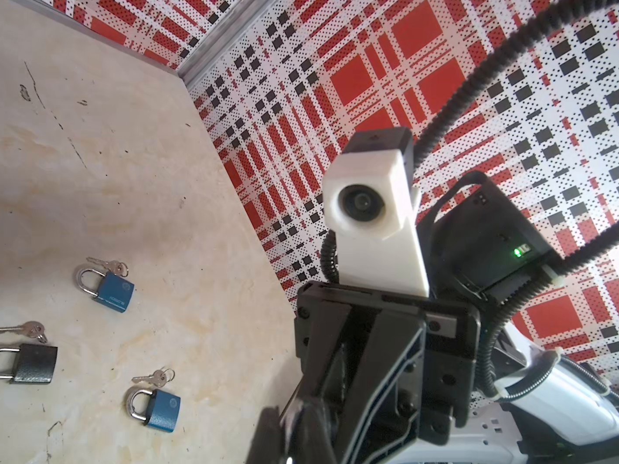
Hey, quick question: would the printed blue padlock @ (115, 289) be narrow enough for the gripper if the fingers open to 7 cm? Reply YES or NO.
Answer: YES
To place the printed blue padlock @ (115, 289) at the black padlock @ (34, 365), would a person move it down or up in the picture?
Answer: down
